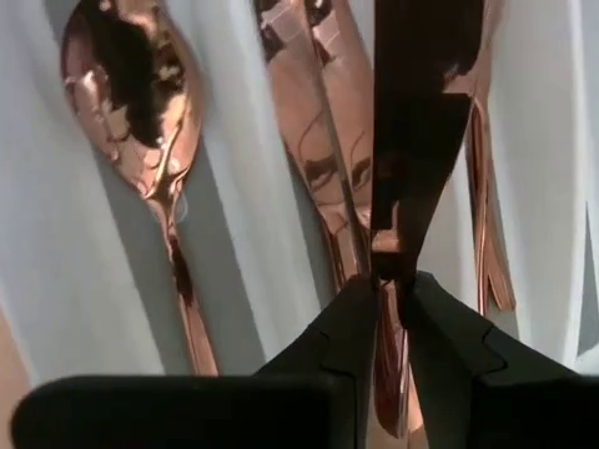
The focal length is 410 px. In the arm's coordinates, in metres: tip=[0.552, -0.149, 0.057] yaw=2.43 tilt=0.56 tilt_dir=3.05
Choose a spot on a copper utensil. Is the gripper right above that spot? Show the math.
Copper utensil: pixel (130, 70)
Where the gripper would land: (337, 280)
Gap right in the image ≈ -0.063 m
Gap up in the image ≈ 0.061 m
Image right, in the arm's axes = (cos(yaw), sin(yaw)) = (cos(2.43), sin(2.43)) = (-0.757, 0.653)
Image up, in the arm's axes = (-sin(yaw), cos(yaw)) = (-0.653, -0.757)
Move = gap right × image right + gap up × image up = -0.063 × (-0.757, 0.653) + 0.061 × (-0.653, -0.757) = (0.008, -0.087) m
Goal = tip + move = (0.552, -0.149) + (0.008, -0.087) = (0.560, -0.236) m
Distance to move = √(0.008² + (-0.087)²) = 0.087 m
Lined up (within 0.02 m)? 0.087 ≥ 0.02, so no
